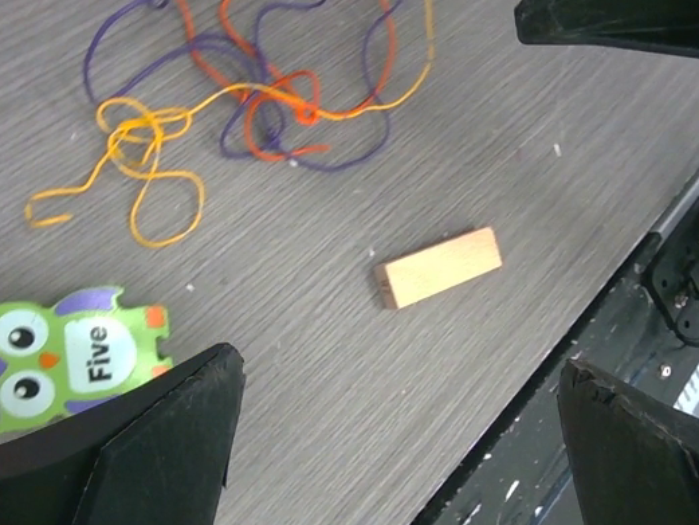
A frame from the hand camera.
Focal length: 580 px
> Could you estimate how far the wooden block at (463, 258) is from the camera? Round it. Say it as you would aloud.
Thirty-three centimetres.
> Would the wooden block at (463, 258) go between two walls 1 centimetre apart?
Nope.
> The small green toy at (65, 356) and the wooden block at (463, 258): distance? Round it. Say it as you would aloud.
Twenty centimetres.
